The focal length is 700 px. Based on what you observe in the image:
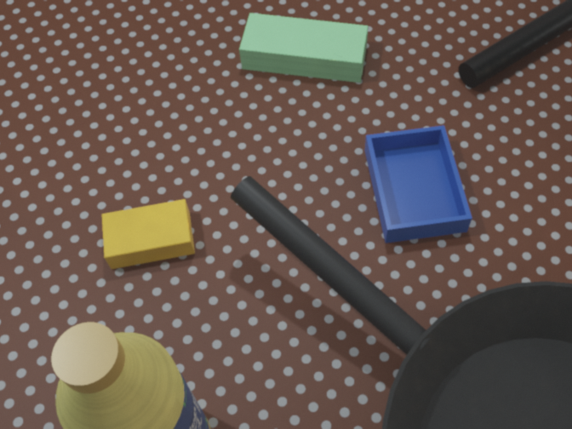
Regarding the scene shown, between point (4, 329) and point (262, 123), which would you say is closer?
point (4, 329)

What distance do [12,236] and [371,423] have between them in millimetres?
322

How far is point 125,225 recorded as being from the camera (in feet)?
1.82

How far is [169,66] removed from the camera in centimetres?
66.4

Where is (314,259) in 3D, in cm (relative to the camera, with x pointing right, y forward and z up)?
(2.0, 48.8, -3.1)

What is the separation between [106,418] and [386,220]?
0.28 meters

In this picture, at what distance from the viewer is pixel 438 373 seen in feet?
1.61

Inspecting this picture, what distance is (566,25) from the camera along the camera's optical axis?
0.65m

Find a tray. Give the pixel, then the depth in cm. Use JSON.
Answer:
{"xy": [416, 184], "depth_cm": 58.1}

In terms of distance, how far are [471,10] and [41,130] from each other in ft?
1.39

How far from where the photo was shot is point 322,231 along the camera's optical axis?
566mm

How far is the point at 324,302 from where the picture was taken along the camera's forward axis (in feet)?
1.75

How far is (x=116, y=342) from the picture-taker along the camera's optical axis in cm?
32.6

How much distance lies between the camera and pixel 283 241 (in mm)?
496

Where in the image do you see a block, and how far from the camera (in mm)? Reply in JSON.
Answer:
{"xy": [147, 234], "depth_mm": 548}

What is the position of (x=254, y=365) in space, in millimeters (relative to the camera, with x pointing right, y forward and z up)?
(-23, 512, -110)

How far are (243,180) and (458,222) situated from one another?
0.17 meters
